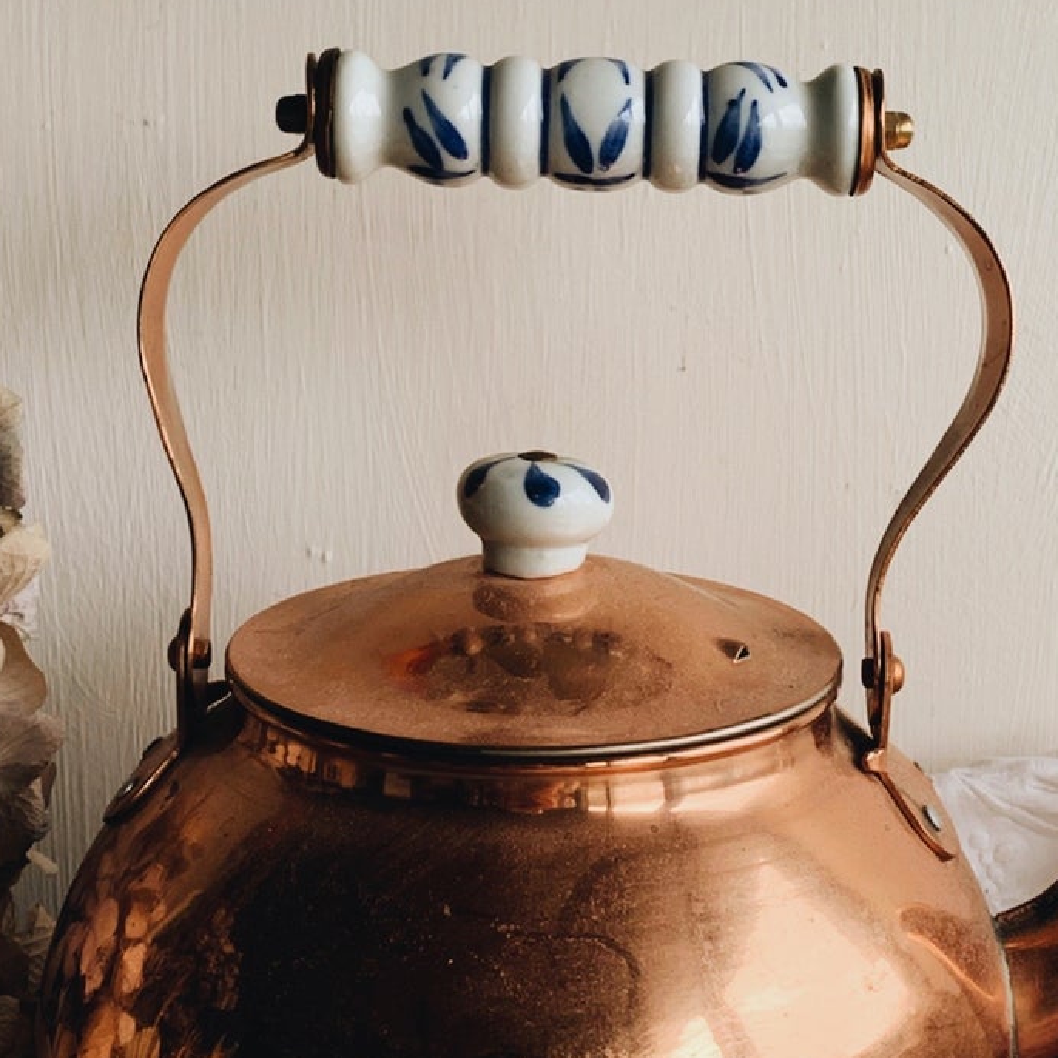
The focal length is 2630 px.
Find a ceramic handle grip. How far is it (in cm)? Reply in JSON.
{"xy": [600, 122], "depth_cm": 47.6}
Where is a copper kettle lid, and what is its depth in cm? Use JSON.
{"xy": [535, 639], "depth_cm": 47.3}
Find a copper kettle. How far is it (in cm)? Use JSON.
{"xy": [562, 881], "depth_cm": 44.0}
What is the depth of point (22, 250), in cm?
58.9
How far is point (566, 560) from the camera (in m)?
0.49
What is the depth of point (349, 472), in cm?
59.9
